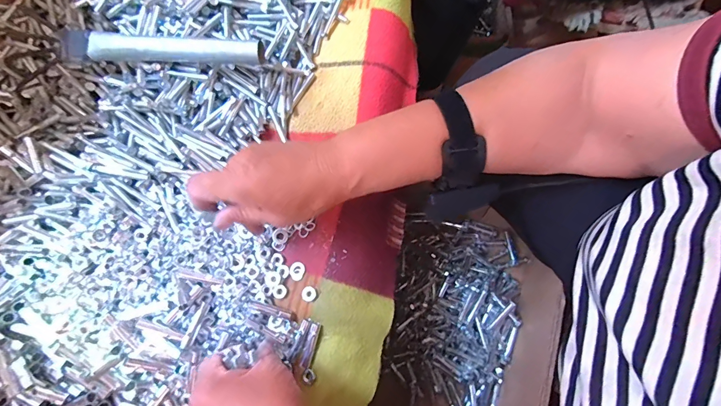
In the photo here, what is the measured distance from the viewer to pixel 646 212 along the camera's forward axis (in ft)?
0.795

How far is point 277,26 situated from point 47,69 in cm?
29.1

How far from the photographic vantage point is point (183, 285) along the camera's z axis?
34.8cm

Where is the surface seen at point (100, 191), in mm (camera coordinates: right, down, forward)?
(-272, -12, 363)

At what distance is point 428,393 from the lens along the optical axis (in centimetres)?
54.3

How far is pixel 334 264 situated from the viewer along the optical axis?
35.8 cm

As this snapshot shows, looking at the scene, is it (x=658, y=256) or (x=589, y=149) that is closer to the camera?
(x=658, y=256)

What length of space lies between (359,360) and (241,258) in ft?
0.530

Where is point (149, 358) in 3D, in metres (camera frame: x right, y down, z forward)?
(-0.198, 0.146, 0.325)

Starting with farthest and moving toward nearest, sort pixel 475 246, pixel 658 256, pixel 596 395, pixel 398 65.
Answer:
pixel 475 246
pixel 398 65
pixel 596 395
pixel 658 256

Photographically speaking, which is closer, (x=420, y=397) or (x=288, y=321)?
(x=288, y=321)

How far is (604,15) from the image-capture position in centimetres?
65.0

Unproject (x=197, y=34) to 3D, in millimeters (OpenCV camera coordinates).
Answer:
(-188, -195, 401)

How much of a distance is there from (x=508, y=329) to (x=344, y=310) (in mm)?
300

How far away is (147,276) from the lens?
0.347 metres

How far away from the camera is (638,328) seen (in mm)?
227

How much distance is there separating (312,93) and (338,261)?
20.9cm

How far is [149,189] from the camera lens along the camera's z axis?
15.07 inches

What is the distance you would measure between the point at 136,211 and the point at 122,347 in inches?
5.29

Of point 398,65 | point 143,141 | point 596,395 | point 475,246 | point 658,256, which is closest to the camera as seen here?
point 658,256

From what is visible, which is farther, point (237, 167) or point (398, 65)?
point (398, 65)

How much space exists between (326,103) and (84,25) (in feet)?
1.018

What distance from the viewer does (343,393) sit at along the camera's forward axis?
0.340 meters
